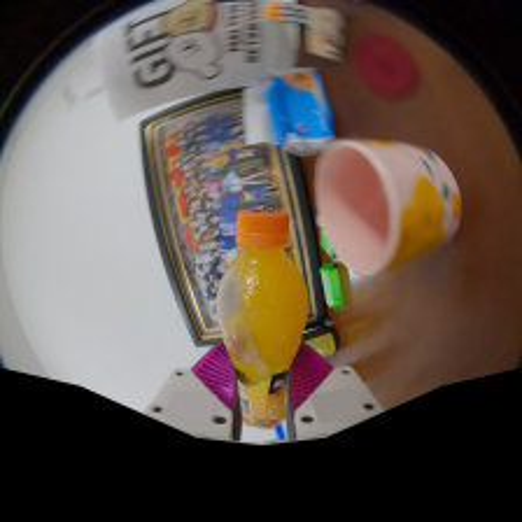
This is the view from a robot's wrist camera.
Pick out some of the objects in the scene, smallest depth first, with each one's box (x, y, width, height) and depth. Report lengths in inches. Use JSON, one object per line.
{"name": "pink cup", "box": [315, 140, 146, 135], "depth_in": 6.2}
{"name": "blue snack packet", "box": [266, 70, 70, 86], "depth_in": 8.9}
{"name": "green plastic object", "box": [319, 231, 17, 30], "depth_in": 13.8}
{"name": "green plastic object", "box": [319, 263, 26, 47], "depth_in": 14.5}
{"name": "framed group photo", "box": [140, 89, 186, 256], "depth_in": 16.2}

